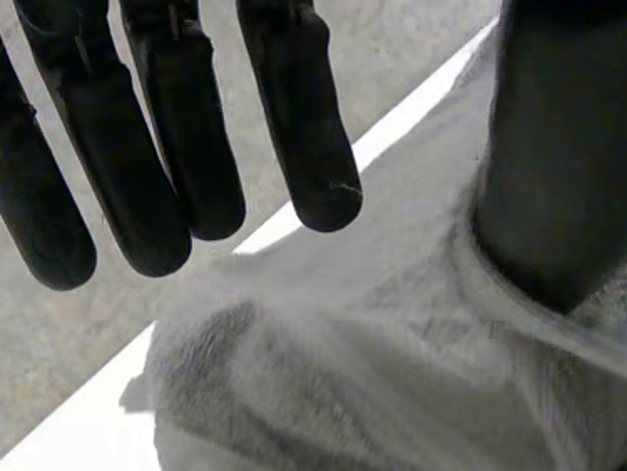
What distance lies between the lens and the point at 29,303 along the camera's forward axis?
53.2 cm

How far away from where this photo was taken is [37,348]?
0.53 meters

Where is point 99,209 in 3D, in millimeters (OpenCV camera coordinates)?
(-185, -22, 559)

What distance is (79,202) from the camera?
0.56 m

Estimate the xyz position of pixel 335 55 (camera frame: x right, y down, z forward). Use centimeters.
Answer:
(2.0, -17.5, 66.7)

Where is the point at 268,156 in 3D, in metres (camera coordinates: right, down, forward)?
(-0.044, -0.074, 0.632)

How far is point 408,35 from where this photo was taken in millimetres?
706

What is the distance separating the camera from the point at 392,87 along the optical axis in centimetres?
69.4

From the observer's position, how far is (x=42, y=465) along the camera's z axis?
0.42 meters

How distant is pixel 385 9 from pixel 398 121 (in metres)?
0.14

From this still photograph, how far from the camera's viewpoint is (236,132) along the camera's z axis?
62.1 cm

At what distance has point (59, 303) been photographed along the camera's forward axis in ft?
1.78

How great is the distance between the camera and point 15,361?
0.53 meters
